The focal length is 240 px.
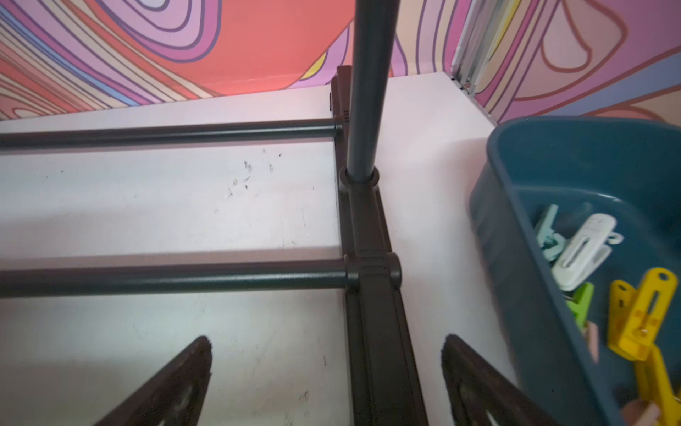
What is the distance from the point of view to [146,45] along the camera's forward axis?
34.1cm

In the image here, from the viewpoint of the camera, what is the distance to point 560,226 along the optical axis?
20.2cm

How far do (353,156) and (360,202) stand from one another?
0.108 ft

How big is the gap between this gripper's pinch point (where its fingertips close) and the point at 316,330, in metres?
0.08

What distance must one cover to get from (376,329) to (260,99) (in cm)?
33.9

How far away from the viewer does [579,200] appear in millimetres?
214

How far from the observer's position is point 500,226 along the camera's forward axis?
0.509ft

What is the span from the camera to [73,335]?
0.17 meters

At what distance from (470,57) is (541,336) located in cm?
41.3

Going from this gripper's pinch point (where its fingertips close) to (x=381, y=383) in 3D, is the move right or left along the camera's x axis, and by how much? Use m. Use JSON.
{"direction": "right", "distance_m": 0.025}

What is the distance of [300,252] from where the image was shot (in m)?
0.20

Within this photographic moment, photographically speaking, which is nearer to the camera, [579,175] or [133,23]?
[579,175]

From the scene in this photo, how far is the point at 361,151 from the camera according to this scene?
0.17 metres

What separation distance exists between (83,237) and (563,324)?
14.08 inches

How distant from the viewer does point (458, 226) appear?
20.9cm

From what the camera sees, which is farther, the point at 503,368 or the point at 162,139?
the point at 162,139

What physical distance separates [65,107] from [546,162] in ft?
2.14

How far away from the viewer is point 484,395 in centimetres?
7.4

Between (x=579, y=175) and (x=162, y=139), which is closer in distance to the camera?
(x=579, y=175)

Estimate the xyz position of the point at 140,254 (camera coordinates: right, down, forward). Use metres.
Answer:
(-0.168, 0.034, 0.212)

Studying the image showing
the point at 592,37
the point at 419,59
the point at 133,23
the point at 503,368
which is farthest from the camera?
the point at 419,59

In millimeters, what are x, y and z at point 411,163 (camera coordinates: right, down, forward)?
(90, -50, 259)

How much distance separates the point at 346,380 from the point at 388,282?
0.211 feet

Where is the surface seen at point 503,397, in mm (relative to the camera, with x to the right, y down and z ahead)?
(49, 48, 67)

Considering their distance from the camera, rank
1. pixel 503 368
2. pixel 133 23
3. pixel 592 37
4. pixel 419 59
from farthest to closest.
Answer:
1. pixel 419 59
2. pixel 133 23
3. pixel 592 37
4. pixel 503 368

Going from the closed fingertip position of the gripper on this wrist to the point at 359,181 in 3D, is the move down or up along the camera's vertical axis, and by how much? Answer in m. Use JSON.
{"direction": "up", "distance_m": 0.074}

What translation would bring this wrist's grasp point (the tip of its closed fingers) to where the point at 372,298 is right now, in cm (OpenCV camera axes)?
(2.6, -0.3, 4.7)
